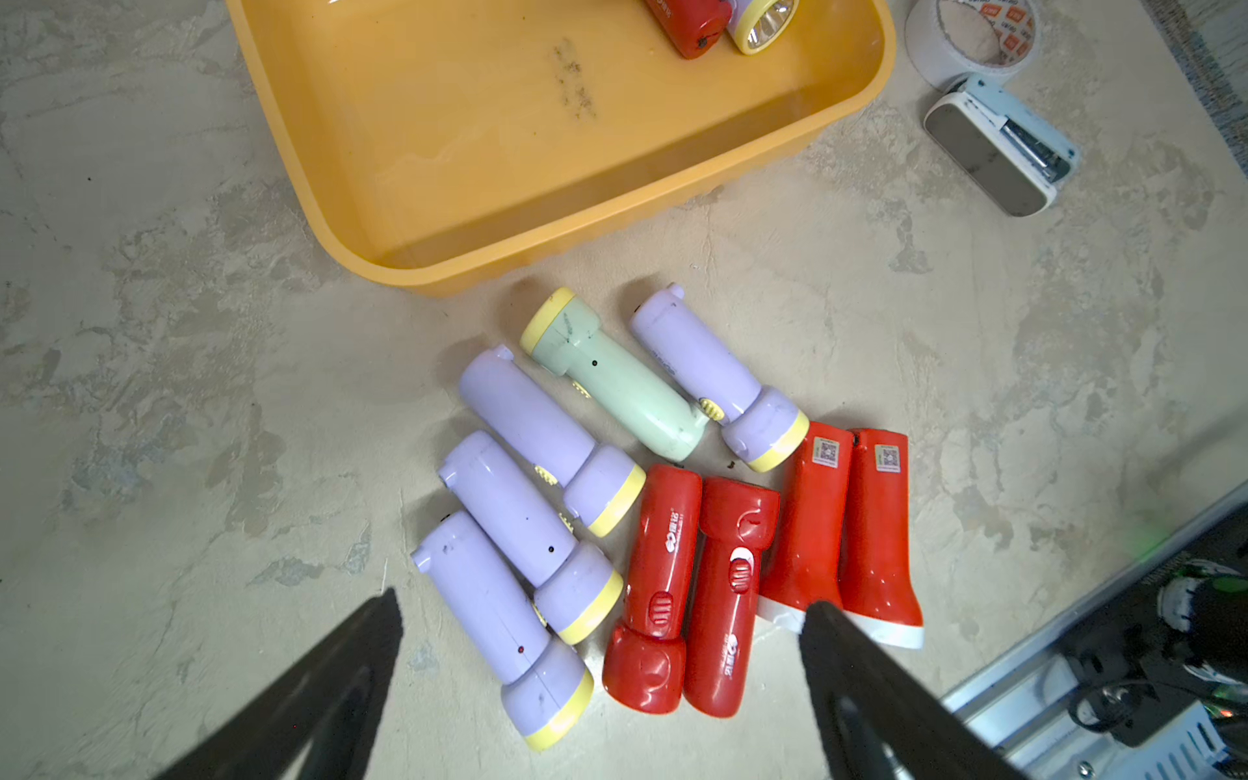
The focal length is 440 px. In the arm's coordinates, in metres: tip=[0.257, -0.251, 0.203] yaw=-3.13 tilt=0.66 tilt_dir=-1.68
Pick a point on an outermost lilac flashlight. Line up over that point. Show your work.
Outermost lilac flashlight: pixel (539, 667)
Where the gripper would land: (580, 526)
Offset right in the image ≈ -0.022 m
Offset up in the image ≈ -0.064 m
Image right, in the arm's axes = (cos(yaw), sin(yaw)) = (cos(-3.13), sin(-3.13)) = (-1.000, -0.012)
Image up, in the arm's axes = (-sin(yaw), cos(yaw)) = (0.012, -1.000)
Move = offset right × image right + offset up × image up = -0.022 × (-1.000, -0.012) + (-0.064) × (0.012, -1.000) = (0.021, 0.064) m
Goal = tip + move = (0.257, -0.251) + (0.021, 0.064) = (0.278, -0.187) m
Length of the move = √(0.021² + 0.064²) = 0.067 m
Lined up before moving (within 0.02 m)? 0.067 ≥ 0.02, so no
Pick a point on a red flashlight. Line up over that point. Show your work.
Red flashlight: pixel (738, 507)
Where the gripper would land: (580, 526)
Offset right in the image ≈ 0.088 m
Offset up in the image ≈ 0.011 m
Image right, in the arm's axes = (cos(yaw), sin(yaw)) = (cos(-3.13), sin(-3.13)) = (-1.000, -0.012)
Image up, in the arm's axes = (-sin(yaw), cos(yaw)) = (0.012, -1.000)
Move = offset right × image right + offset up × image up = 0.088 × (-1.000, -0.012) + 0.011 × (0.012, -1.000) = (-0.088, -0.012) m
Goal = tip + move = (0.257, -0.251) + (-0.088, -0.012) = (0.169, -0.263) m
Length of the move = √((-0.088)² + (-0.012)²) = 0.089 m
Lined up before moving (within 0.02 m)? 0.089 ≥ 0.02, so no
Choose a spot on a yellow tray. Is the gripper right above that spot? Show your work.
Yellow tray: pixel (483, 131)
Where the gripper would land: (580, 526)
Offset right in the image ≈ -0.067 m
Offset up in the image ≈ 0.246 m
Image right, in the arm's axes = (cos(yaw), sin(yaw)) = (cos(-3.13), sin(-3.13)) = (-1.000, -0.012)
Image up, in the arm's axes = (-sin(yaw), cos(yaw)) = (0.012, -1.000)
Move = offset right × image right + offset up × image up = -0.067 × (-1.000, -0.012) + 0.246 × (0.012, -1.000) = (0.070, -0.245) m
Goal = tip + move = (0.257, -0.251) + (0.070, -0.245) = (0.327, -0.496) m
Length of the move = √(0.070² + (-0.245)²) = 0.255 m
Lined up (within 0.02 m)? 0.255 ≥ 0.02, so no
